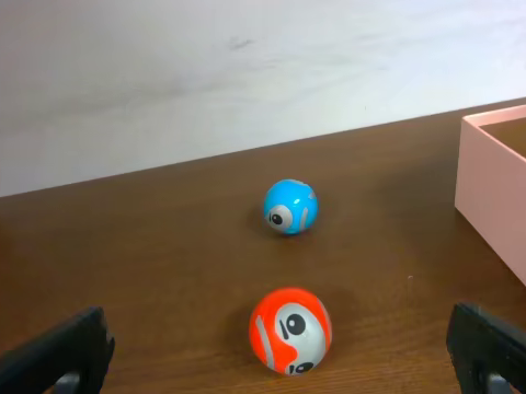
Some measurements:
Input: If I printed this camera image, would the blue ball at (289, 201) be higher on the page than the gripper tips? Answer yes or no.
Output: yes
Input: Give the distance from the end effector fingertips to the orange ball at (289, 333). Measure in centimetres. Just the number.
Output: 14
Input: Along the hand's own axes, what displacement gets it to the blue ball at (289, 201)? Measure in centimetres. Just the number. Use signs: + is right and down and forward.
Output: (1, 9, 26)
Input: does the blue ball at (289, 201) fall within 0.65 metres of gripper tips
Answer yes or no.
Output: yes
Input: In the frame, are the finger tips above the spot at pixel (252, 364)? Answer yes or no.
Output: yes
